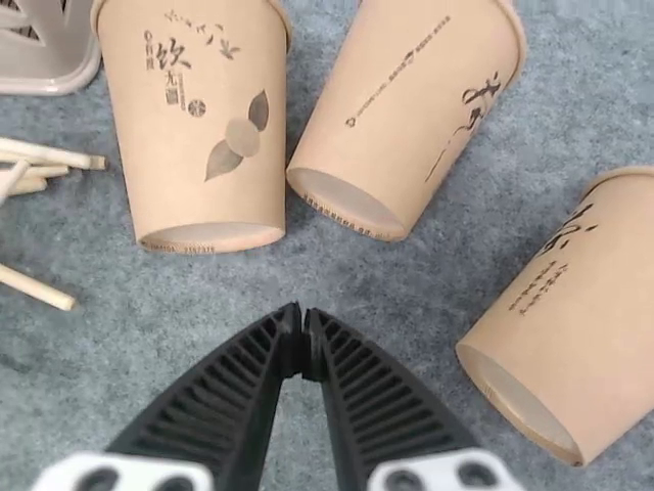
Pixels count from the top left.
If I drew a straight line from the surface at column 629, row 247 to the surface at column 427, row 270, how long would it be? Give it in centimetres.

7.3

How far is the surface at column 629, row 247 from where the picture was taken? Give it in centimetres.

14.5

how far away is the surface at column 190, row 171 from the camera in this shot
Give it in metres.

0.144

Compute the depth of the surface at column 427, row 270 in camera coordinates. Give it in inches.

7.7

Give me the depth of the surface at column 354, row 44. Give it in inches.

6.5

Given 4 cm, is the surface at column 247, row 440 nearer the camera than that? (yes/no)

no

